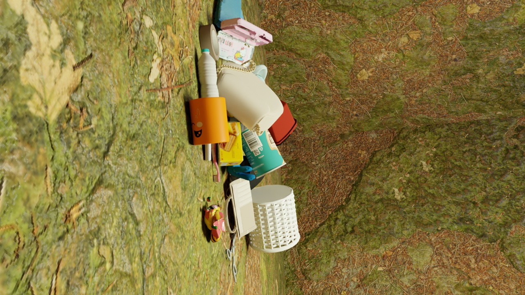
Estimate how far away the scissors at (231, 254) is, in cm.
107.5
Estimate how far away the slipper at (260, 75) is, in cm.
127.4
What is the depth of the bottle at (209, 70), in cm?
91.3
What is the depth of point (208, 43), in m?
0.987
